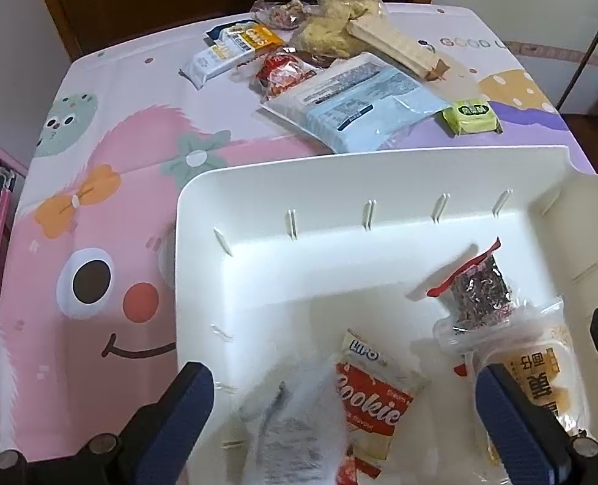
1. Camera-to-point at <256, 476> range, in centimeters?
16.3 centimeters
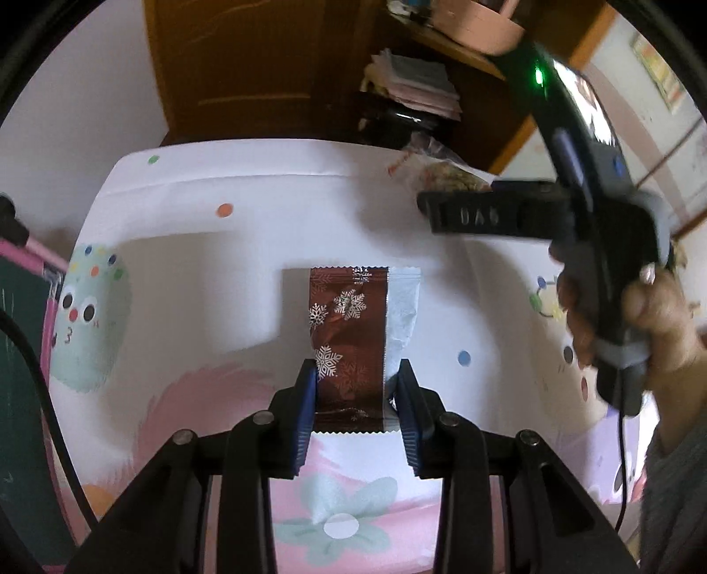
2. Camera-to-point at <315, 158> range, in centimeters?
21.8 centimeters
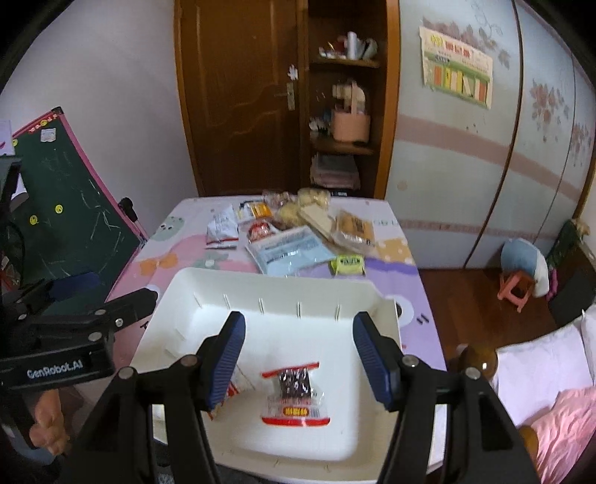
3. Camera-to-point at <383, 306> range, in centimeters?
29.1 centimeters
